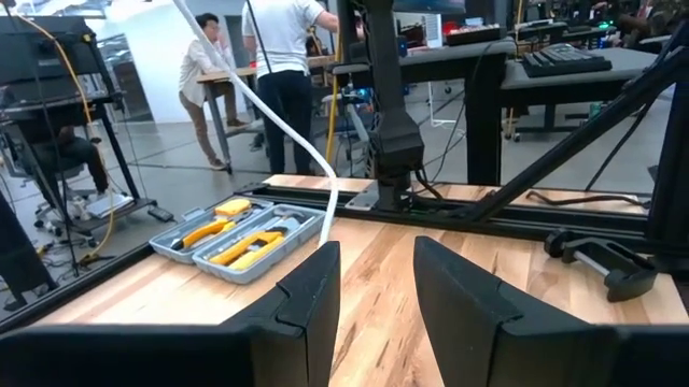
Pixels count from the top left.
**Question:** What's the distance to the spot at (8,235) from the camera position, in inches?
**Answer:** Maybe 59.1 inches.

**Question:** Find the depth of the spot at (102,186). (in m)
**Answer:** Estimated at 2.688 metres.

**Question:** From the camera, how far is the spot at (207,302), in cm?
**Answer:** Somewhere near 46.2 centimetres.

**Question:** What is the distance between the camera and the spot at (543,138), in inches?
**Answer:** About 126.4 inches.

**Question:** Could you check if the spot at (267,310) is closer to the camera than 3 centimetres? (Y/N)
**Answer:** N

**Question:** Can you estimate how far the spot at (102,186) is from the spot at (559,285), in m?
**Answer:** Somewhere around 3.144 metres.

